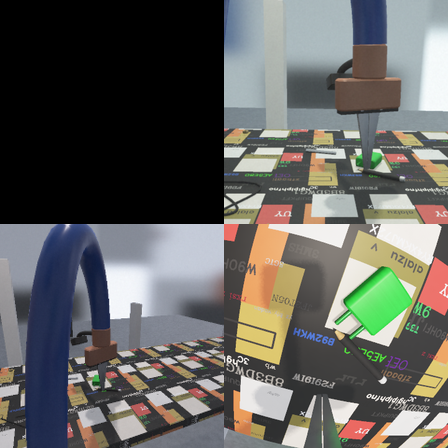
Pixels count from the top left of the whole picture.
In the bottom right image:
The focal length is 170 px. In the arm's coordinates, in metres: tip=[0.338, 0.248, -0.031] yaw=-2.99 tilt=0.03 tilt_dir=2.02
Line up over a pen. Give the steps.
Pen: pixel (360, 356)
Going straight down, the gripper lands at: (321, 376)
Offset right in the picture: about 0.039 m
Offset up in the picture: about 0.029 m
Picture right, in the arm's axes = (cos(yaw), sin(yaw)) = (cos(-2.99), sin(-2.99)) = (-0.989, -0.151)
Picture up, in the arm's axes = (-sin(yaw), cos(yaw)) = (0.151, -0.989)
Move = offset right * picture right + offset up * picture up = 0.039 * (-0.989, -0.151) + 0.029 * (0.151, -0.989) = (-0.034, -0.035) m
Goal = tip + move = (0.338, 0.248) + (-0.034, -0.035) = (0.304, 0.213) m
Length of the move = sqrt((-0.034)^2 + (-0.035)^2) = 0.049 m
Lined up already (within 0.02 m)? 0.049 >= 0.02, so no
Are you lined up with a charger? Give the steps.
Charger: pixel (376, 302)
Going straight down, the gripper lands at: (321, 376)
Offset right in the picture: about 0.045 m
Offset up in the picture: about 0.085 m
Picture right, in the arm's axes = (cos(yaw), sin(yaw)) = (cos(-2.99), sin(-2.99)) = (-0.989, -0.151)
Picture up, in the arm's axes = (-sin(yaw), cos(yaw)) = (0.151, -0.989)
Move = offset right * picture right + offset up * picture up = 0.045 * (-0.989, -0.151) + 0.085 * (0.151, -0.989) = (-0.032, -0.091) m
Goal = tip + move = (0.338, 0.248) + (-0.032, -0.091) = (0.306, 0.157) m
Length of the move = sqrt((-0.032)^2 + (-0.091)^2) = 0.096 m
Lined up (within 0.02 m)? 0.096 >= 0.02, so no
